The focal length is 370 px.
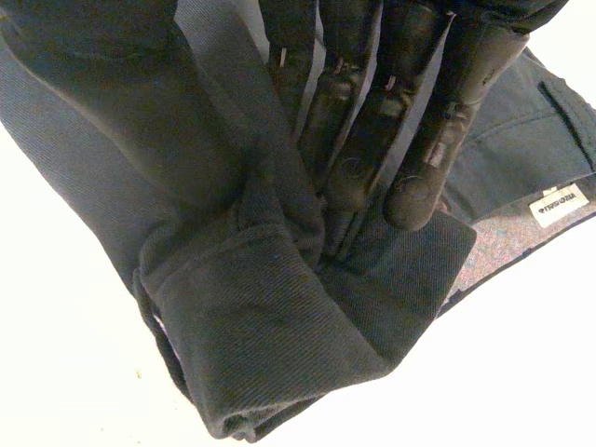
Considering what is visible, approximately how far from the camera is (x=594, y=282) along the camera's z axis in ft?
0.735

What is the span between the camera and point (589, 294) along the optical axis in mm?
220
